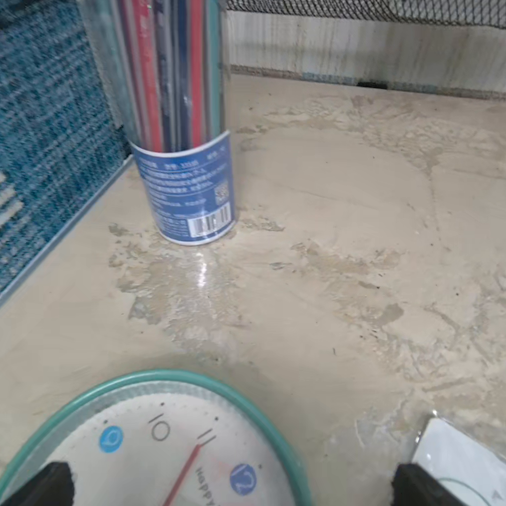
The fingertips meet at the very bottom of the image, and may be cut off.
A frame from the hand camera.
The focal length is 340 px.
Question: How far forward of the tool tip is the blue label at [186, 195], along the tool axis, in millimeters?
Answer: roughly 165 mm

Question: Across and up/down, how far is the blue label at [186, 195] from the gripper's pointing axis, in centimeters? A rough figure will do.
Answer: 4 cm to the left, 4 cm up

